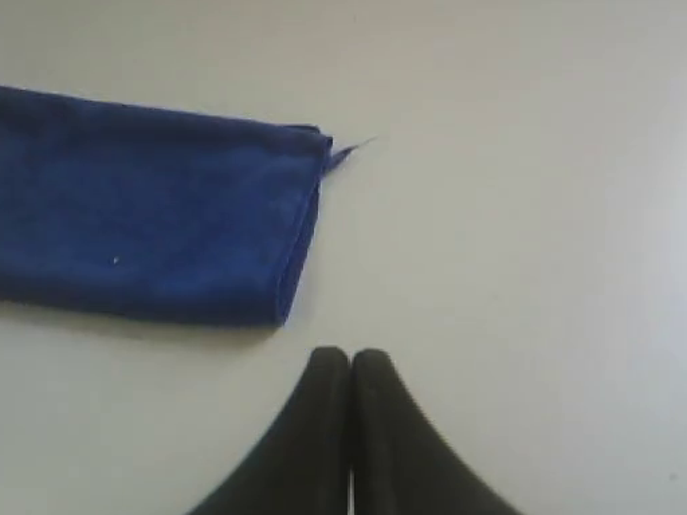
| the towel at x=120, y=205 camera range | 41.1 cm |
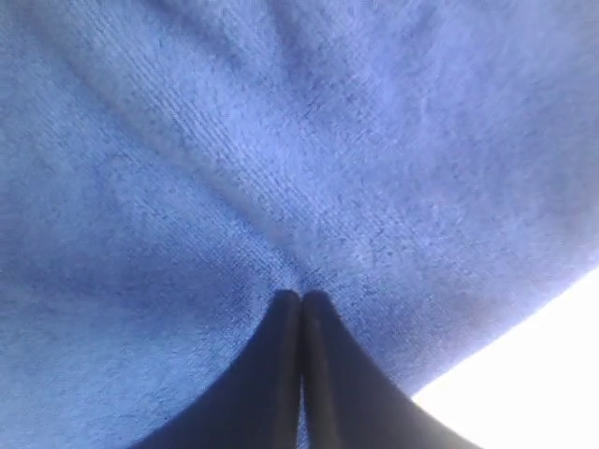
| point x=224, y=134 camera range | 11.1 cm |
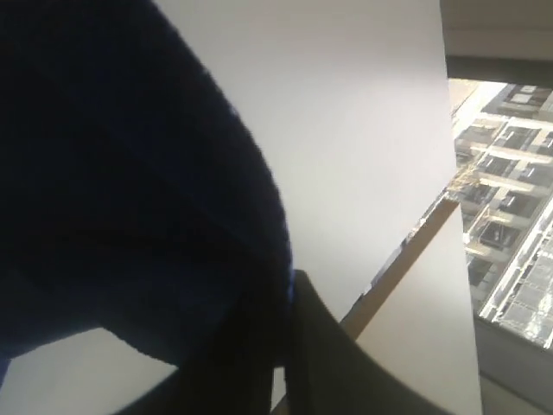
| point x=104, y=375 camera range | 26.0 cm |
